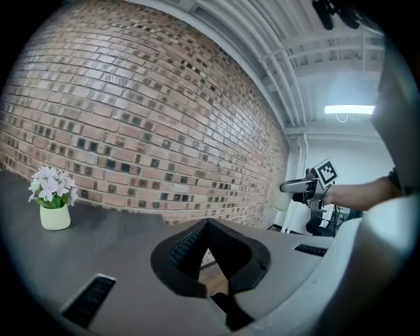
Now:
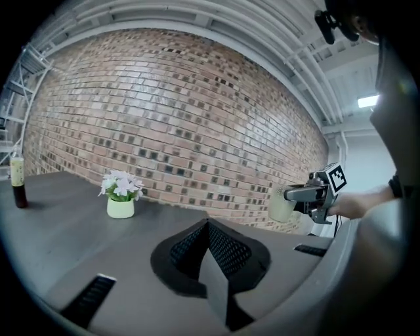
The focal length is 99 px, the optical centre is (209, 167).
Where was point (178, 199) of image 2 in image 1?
[124, 202]
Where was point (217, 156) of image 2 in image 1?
[172, 149]
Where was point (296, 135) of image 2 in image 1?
[261, 133]
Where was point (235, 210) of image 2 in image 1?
[195, 210]
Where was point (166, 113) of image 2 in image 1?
[114, 93]
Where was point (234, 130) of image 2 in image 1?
[195, 120]
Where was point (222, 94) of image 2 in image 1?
[185, 79]
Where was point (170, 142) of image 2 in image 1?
[114, 129]
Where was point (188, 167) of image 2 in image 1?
[134, 162]
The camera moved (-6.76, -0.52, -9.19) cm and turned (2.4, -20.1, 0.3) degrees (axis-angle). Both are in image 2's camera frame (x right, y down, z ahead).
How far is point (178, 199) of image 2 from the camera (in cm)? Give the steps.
Match in image 1: (124, 202)
Lens distortion: too large to triangulate
Depth ≈ 63.0 cm
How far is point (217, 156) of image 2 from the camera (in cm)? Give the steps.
Match in image 1: (172, 149)
Lens distortion: small
Corrected for the turn = (172, 149) rotated by (-2.4, 20.1, -0.3) degrees = (208, 154)
Parallax in x = 208 − 217 = -9 px, too small to triangulate
Depth ≈ 68.8 cm
